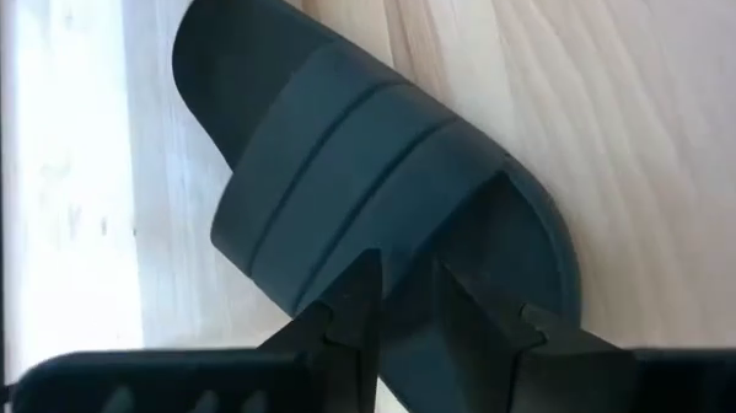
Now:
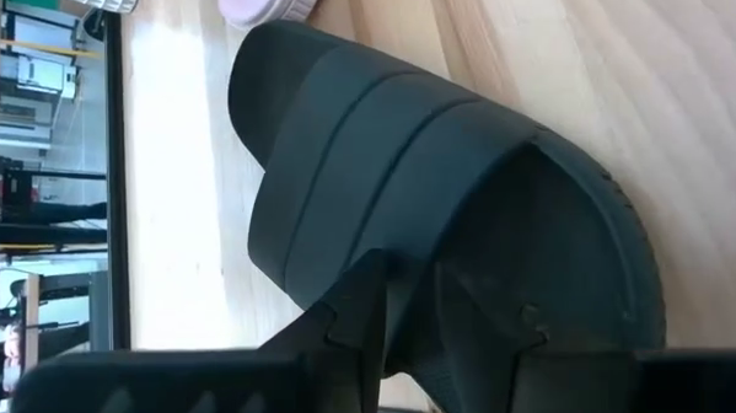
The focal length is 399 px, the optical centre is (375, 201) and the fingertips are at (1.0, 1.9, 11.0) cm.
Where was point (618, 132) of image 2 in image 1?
[527, 139]
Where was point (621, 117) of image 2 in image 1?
[529, 127]
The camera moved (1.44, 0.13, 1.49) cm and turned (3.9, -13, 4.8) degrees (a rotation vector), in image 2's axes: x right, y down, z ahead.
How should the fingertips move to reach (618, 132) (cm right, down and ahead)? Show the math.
In image 1: (527, 139)
Lens distortion: small
With the camera's turn undone = (527, 139) rotated by (-3.9, 13, -4.8) degrees = (635, 143)
Parallax in x = 635 − 618 = 17 px
Pixels from centre = 635 − 375 = 260 px
Depth = (focal length × move right − pixels from centre × move ahead) / parallax = (399 × 1.44 − 260 × 1.49) / 17 = (574.56 − 387.4) / 17 = 187.16 / 17 = 11.0 cm
Right of the camera = (x − centre x) × depth / focal length = (618 − 375) × 11.0 / 399 = 6.7 cm
Down from the camera = (y − centre y) × depth / focal length = (132 − 201) × 11.0 / 399 = -1.9 cm
From the fingertips = (right, down, depth) − fingertips = (6.7, -1.9, 11.0) − (1.0, 1.9, 11.0) = (5.7, -3.8, 0.0) cm
Between the fingers? no
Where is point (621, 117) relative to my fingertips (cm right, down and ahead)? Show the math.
In image 1: (529, 127)
Lens distortion: small
With the camera's turn undone = (529, 127) rotated by (-3.9, 13, -4.8) degrees = (636, 129)
Parallax in x = 636 − 621 = 15 px
Pixels from centre = 636 − 375 = 261 px
Depth = (focal length × move right − pixels from centre × move ahead) / parallax = (399 × 1.44 − 261 × 1.49) / 15 = (574.56 − 388.89) / 15 = 185.67 / 15 = 12.4 cm
Right of the camera = (x − centre x) × depth / focal length = (621 − 375) × 12.4 / 399 = 7.6 cm
Down from the camera = (y − centre y) × depth / focal length = (117 − 201) × 12.4 / 399 = -2.6 cm
From the fingertips = (right, down, depth) − fingertips = (7.6, -2.6, 12.4) − (1.0, 1.9, 11.0) = (6.6, -4.5, 1.4) cm
Between the fingers? no
